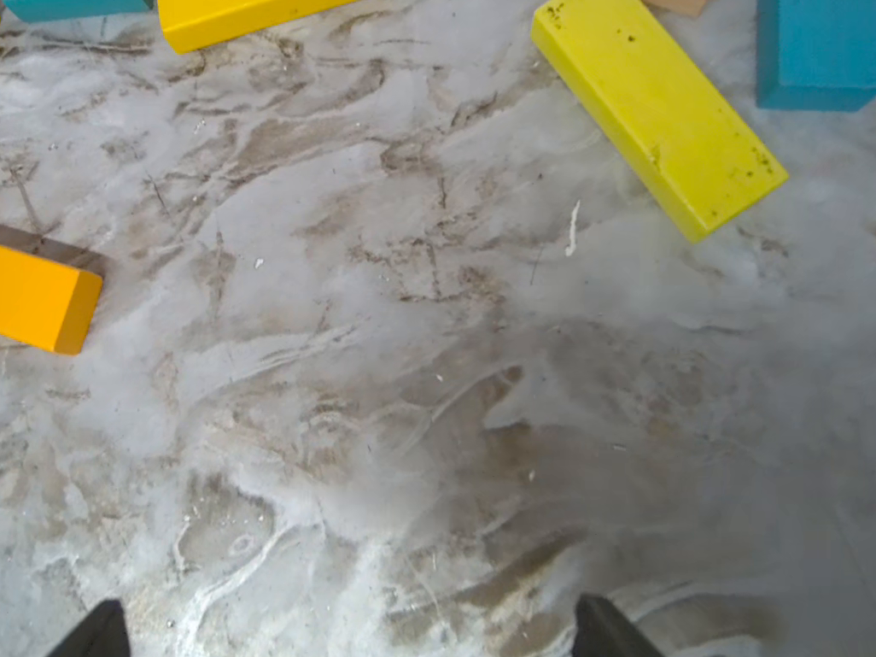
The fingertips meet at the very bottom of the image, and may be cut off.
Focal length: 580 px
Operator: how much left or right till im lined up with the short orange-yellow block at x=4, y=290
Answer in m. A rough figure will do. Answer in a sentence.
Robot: Lining my fingers up with the short orange-yellow block at x=4, y=290 takes a sideways move of 0.13 m to the left.
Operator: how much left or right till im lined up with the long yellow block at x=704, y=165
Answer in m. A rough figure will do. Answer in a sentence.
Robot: Lining my fingers up with the long yellow block at x=704, y=165 takes a sideways move of 0.11 m to the right.
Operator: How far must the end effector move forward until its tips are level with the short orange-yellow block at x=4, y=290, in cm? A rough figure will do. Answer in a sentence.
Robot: To be level with the short orange-yellow block at x=4, y=290, the gripper must still advance 13 cm.
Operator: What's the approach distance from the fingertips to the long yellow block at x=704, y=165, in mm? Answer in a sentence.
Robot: The along-axis distance from the fingertips to the long yellow block at x=704, y=165 works out to 114 mm.
